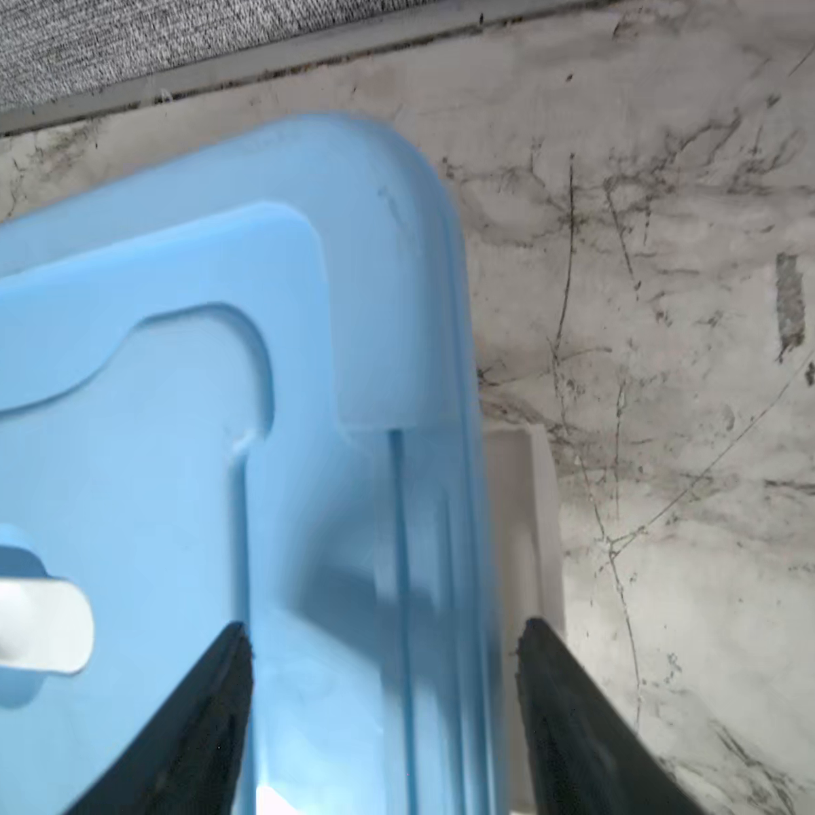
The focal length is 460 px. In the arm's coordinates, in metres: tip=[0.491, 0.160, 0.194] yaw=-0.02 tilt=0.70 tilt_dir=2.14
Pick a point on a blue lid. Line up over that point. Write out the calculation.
Blue lid: at (152, 397)
Going straight down, the gripper lands at: (374, 648)
Error right in the picture ~ -0.063 m
Error up in the picture ~ 0.052 m
Picture right, in the arm's axes = (cos(yaw), sin(yaw)) = (cos(-0.02), sin(-0.02)) = (1.000, -0.020)
Picture up, in the arm's axes = (-sin(yaw), cos(yaw)) = (0.020, 1.000)
Move = error right * picture right + error up * picture up = -0.063 * (1.000, -0.020) + 0.052 * (0.020, 1.000) = (-0.062, 0.053) m
Goal = tip + move = (0.491, 0.160) + (-0.062, 0.053) = (0.429, 0.213) m
Length of the move = sqrt((-0.062)**2 + 0.053**2) = 0.082 m
Lined up to begin with (within 0.02 m)? 0.082 >= 0.02, so no
